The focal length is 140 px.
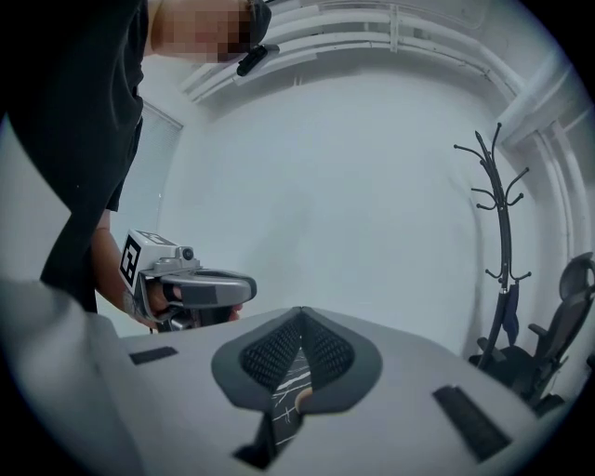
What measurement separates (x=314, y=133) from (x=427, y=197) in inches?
31.33

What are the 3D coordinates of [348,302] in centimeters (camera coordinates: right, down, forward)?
(25.0, 33.6, 67.8)

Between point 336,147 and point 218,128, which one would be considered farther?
point 218,128

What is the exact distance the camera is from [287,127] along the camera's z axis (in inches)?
34.63

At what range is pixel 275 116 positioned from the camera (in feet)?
3.072

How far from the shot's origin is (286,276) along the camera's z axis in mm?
758

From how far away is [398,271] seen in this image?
62.7cm

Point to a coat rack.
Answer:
[506,250]

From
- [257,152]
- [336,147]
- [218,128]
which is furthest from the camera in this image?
[218,128]

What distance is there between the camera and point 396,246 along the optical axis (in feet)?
2.092

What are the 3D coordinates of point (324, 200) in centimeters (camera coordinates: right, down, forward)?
(13.6, -21.0, 75.2)

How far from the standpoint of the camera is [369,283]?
66.1 cm

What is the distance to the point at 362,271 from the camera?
67.6cm

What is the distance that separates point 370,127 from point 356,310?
1103 millimetres

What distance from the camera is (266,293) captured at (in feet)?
2.532

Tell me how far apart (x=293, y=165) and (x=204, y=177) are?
781mm

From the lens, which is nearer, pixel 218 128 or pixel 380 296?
pixel 380 296

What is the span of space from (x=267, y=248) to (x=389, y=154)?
90.7 centimetres
